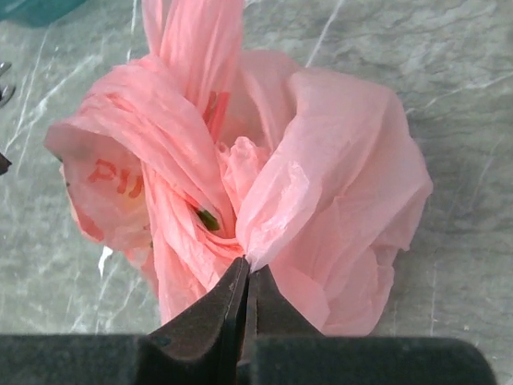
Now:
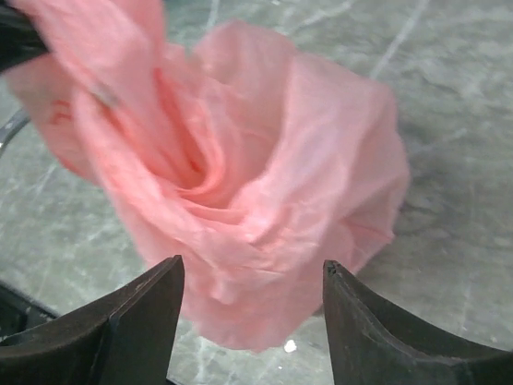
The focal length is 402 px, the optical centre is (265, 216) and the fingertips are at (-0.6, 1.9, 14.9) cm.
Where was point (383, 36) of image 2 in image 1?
[314, 17]
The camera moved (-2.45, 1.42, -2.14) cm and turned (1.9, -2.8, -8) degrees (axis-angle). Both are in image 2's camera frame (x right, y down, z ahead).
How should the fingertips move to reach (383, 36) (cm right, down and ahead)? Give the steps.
Match in image 1: (314, 17)
Lens distortion: small
Corrected for the turn = (314, 17) rotated by (-1.9, 2.8, 8) degrees = (359, 42)
Shift in x = 359 - 383 = -24 px
Pixels from centre = 359 - 265 = 94 px
Depth = (focal length · move right - pixels from centre · move ahead) / shift = (402 · (-2.45) - 94 · (-2.14)) / (-24) = (-984.9 - (-201.16)) / (-24) = -783.74 / (-24) = 32.7 cm
Right of the camera = (x - centre x) · depth / focal length = (383 - 265) · 32.7 / 402 = 9.6 cm
Down from the camera = (y - centre y) · depth / focal length = (36 - 216) · 32.7 / 402 = -14.6 cm
From the fingertips = (right, down, depth) - fingertips = (9.6, -14.6, 32.7) - (-0.6, 1.9, 14.9) = (10.2, -16.5, 17.8) cm
Would closing now pinch that exact spot? no
